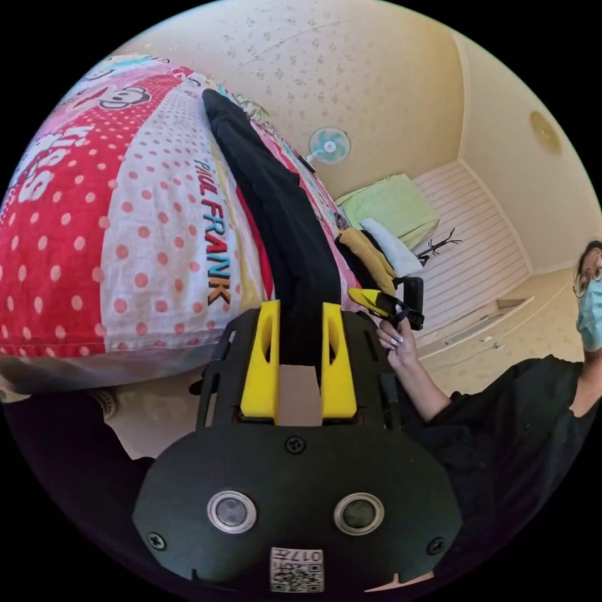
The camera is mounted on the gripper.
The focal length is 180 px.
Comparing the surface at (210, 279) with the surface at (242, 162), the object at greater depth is the surface at (242, 162).
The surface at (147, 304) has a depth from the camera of 104 millimeters.
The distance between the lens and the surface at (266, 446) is 45 millimeters.
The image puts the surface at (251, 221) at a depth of 225 millimeters.
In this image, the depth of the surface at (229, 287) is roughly 175 millimeters.
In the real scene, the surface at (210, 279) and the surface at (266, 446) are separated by 152 millimeters, point to point.
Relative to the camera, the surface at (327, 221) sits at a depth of 790 millimeters.
